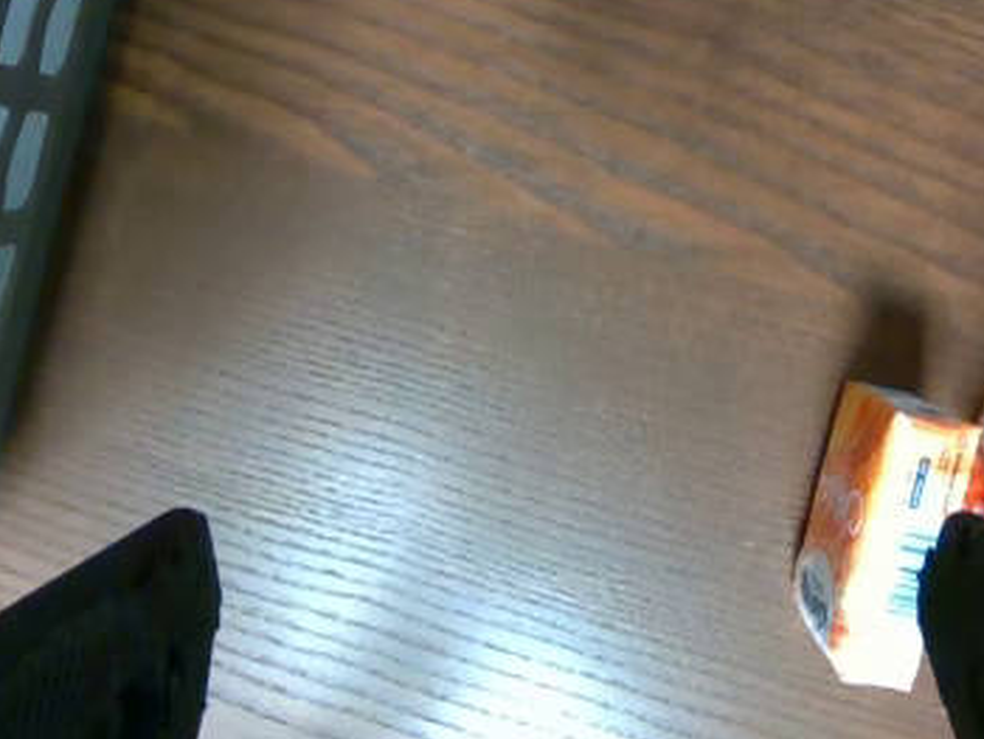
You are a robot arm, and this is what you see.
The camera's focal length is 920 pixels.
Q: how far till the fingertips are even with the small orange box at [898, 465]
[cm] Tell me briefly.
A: It's 12.2 cm.
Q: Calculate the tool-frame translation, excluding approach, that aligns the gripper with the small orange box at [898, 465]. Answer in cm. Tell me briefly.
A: Move the gripper 9.0 cm right and 8.9 cm down.
